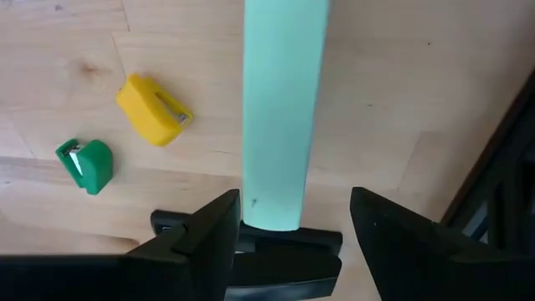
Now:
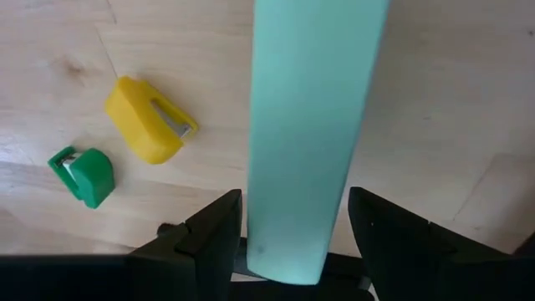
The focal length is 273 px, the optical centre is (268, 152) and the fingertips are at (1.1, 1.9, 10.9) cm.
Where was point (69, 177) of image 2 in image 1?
[74, 166]
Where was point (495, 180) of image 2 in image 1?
[424, 153]
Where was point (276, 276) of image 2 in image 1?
[265, 225]
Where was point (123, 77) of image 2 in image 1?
[133, 74]
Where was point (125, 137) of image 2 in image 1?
[134, 124]
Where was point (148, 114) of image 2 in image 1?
[154, 104]
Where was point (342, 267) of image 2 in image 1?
[316, 238]
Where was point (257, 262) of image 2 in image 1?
[251, 213]
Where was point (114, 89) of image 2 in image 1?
[126, 84]
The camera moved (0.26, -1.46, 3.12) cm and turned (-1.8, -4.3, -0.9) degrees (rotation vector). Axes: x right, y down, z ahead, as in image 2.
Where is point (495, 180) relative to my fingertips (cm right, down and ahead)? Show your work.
Match in image 1: (424, 153)
Lens distortion: small
Without the rotation = (424, 153) rotated by (1.8, 4.3, 0.9) degrees = (453, 147)
Disparity in x = 453 - 495 = -42 px
Pixels from centre = 453 - 268 = 185 px
Depth = (focal length × move right - pixels from centre × move ahead) / disparity = (273 × 0.26 - 185 × 3.12) / (-42) = (70.98 - 577.2) / (-42) = -506.22 / (-42) = 12.1 cm
Right of the camera = (x - centre x) × depth / focal length = (495 - 268) × 12.1 / 273 = 10.1 cm
Down from the camera = (y - centre y) × depth / focal length = (180 - 152) × 12.1 / 273 = 1.2 cm
From the fingertips = (right, down, depth) - fingertips = (10.1, 1.2, 12.1) - (1.1, 1.9, 10.9) = (9.0, -0.7, 1.2) cm
Would the fingertips close on that exact spot? no
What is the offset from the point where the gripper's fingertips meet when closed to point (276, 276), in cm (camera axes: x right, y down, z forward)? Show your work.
Match in image 1: (265, 225)
Lens distortion: small
Without the rotation = (265, 225) rotated by (1.8, 4.3, 0.9) degrees = (284, 216)
Disparity in y = 216 - 276 = -60 px
Pixels from centre = 216 - 152 = 64 px
Depth = (focal length × move down - pixels from centre × move ahead) / disparity = (273 × (-1.46) - 64 × 3.12) / (-60) = (-398.58 - 199.68) / (-60) = -598.26 / (-60) = 10.0 cm
Right of the camera = (x - centre x) × depth / focal length = (276 - 268) × 10.0 / 273 = 0.3 cm
Down from the camera = (y - centre y) × depth / focal length = (276 - 152) × 10.0 / 273 = 4.5 cm
From the fingertips = (right, down, depth) - fingertips = (0.3, 4.5, 10.0) - (1.1, 1.9, 10.9) = (-0.8, 2.6, -0.9) cm
Would the fingertips close on that exact spot? no
